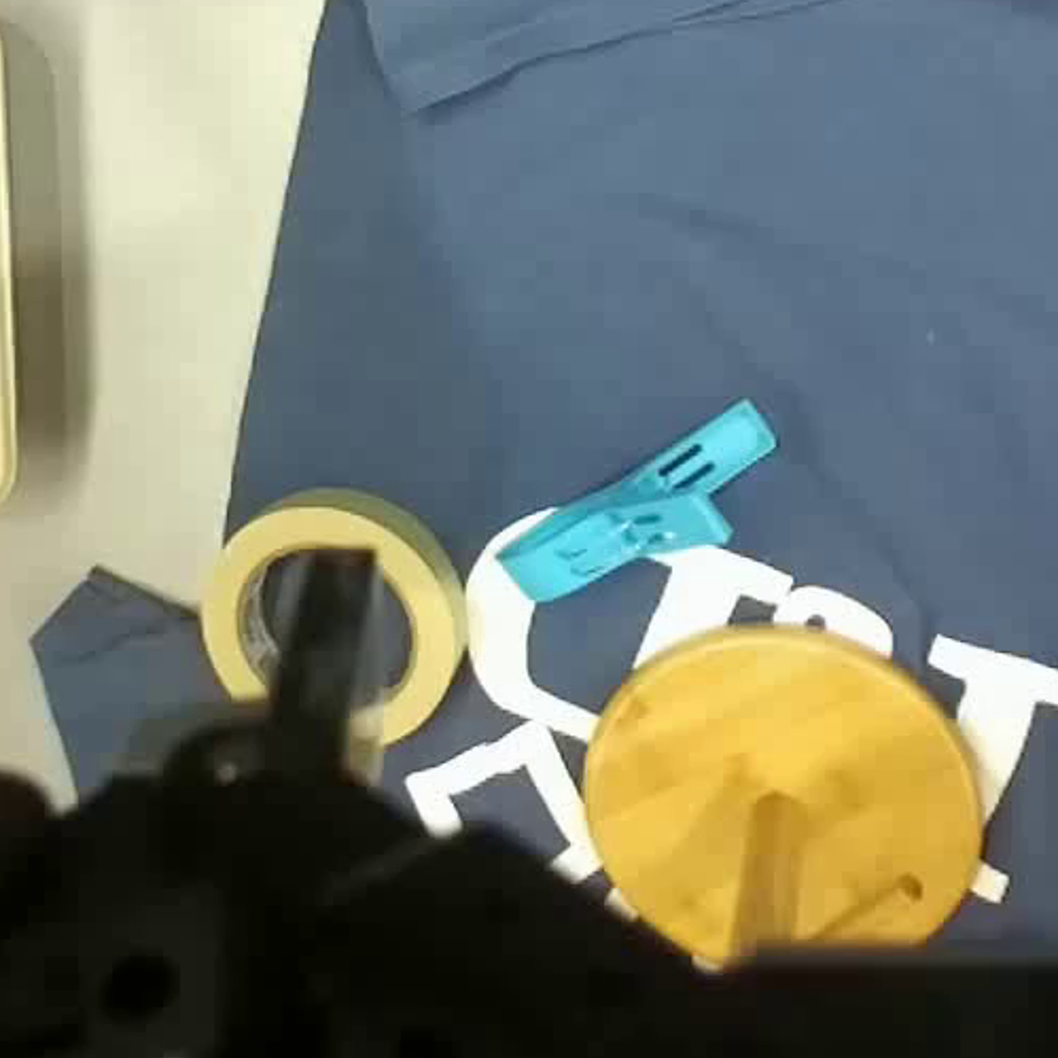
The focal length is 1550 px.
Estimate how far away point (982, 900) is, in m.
0.64
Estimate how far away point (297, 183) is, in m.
0.63
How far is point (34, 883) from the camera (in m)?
0.10
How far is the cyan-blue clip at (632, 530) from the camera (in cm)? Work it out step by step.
True size ≈ 12.2 cm
Endpoints: (525, 593), (774, 447)
Size in pixels = √((774 − 525)² + (593 − 447)²) = 289 px
Depth = focal length × true size / size in pixels = 1550 × 12.2 / 289 = 65.4 cm
